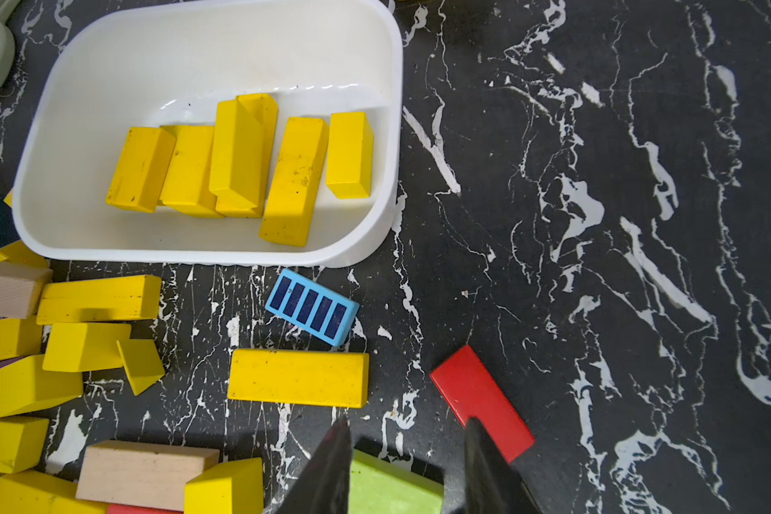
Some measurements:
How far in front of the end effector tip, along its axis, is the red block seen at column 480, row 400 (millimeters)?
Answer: 62 millimeters
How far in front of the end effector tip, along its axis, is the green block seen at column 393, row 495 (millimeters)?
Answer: 37 millimeters
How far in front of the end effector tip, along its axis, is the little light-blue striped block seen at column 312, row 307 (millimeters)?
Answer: 105 millimeters
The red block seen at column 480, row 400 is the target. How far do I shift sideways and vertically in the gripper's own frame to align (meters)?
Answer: right: 0.041 meters / down: 0.059 meters
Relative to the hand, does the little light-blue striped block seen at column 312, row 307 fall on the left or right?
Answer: left
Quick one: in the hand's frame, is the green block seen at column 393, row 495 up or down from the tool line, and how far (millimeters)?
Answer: down: 101 millimeters
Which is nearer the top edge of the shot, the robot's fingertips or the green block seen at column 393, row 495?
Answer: the robot's fingertips
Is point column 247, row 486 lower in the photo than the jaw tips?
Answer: yes
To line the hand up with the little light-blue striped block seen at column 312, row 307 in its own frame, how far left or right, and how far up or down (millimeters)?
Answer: left: 65 millimeters / down: 29 millimeters
